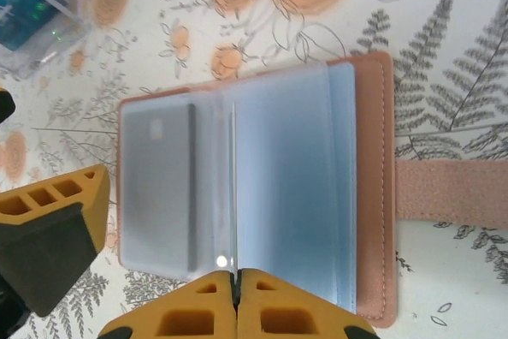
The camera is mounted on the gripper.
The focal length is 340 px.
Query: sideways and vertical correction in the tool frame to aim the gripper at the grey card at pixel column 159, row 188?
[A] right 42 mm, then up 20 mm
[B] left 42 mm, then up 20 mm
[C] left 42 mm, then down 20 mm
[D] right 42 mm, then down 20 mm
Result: C
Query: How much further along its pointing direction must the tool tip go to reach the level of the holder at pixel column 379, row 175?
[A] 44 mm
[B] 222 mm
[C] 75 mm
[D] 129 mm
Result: A
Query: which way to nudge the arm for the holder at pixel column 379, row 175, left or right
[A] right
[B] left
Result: A
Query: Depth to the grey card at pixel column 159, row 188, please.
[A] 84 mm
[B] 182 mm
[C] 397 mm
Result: B
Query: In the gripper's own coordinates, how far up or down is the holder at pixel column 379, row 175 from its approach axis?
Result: Up 12 mm
